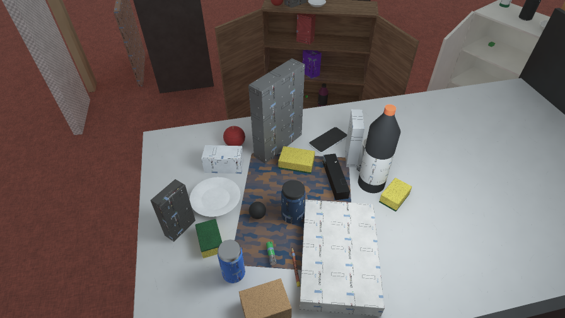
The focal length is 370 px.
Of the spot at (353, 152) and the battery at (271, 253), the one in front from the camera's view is the battery at (271, 253).
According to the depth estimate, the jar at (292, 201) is 104 cm from the camera.
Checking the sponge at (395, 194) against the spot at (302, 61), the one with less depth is the sponge at (395, 194).
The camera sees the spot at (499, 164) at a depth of 129 cm.
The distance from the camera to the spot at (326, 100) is 252 cm.
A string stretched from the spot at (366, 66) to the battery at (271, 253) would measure 165 cm.
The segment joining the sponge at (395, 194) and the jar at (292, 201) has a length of 34 cm.
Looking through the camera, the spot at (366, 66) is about 234 cm away.
